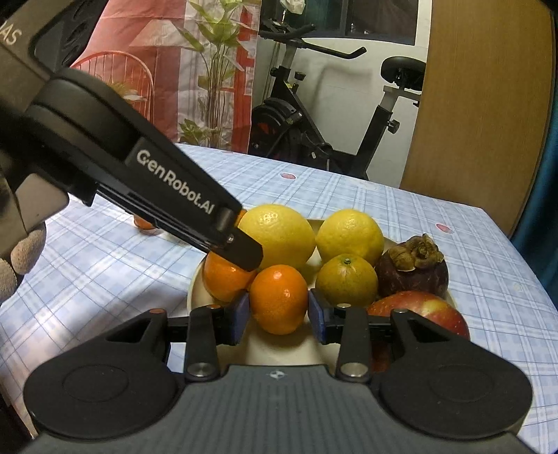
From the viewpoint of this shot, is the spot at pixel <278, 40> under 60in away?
Yes.
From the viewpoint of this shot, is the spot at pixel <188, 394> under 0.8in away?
No.
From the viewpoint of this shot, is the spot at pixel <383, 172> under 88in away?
Yes.
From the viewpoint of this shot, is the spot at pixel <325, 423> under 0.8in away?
No.
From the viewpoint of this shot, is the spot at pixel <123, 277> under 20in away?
Yes.
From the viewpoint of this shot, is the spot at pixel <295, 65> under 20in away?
No.
